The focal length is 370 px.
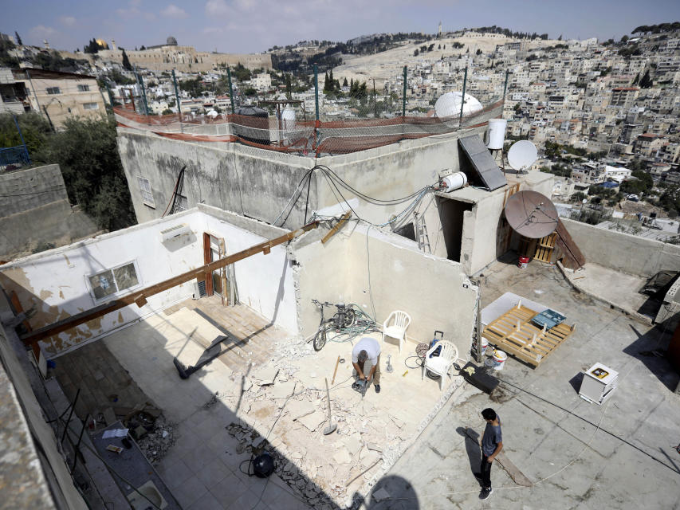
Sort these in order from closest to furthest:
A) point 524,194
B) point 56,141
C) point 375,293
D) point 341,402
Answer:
point 341,402, point 375,293, point 524,194, point 56,141

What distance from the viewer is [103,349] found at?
9.85m

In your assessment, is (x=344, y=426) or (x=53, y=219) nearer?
(x=344, y=426)

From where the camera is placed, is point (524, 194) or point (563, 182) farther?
point (563, 182)

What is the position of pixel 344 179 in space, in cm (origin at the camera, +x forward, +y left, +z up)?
(975, -12, 199)

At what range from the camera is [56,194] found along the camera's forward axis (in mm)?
19403

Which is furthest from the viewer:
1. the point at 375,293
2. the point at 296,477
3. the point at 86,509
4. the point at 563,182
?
the point at 563,182

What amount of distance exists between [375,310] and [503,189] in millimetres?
6696

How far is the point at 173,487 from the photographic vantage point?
6414mm

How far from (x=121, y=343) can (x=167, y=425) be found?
3782 millimetres

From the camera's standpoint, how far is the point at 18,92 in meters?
37.4

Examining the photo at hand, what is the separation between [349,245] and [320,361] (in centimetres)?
318

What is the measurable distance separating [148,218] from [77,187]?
266 inches

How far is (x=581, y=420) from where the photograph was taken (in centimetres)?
751

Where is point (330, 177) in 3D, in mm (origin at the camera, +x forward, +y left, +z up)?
(9403, 252, 1982)

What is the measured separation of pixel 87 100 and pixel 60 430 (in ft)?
167

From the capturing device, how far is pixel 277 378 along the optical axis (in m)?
8.75

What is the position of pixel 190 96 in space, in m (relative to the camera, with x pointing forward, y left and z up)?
(38.35, 15.75, 16.70)

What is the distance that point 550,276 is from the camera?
12.8 meters

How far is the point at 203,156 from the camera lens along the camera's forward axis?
12.1m

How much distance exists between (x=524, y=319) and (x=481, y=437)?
4.16 metres

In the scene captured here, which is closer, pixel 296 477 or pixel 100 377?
pixel 296 477

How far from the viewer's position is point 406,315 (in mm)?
9664
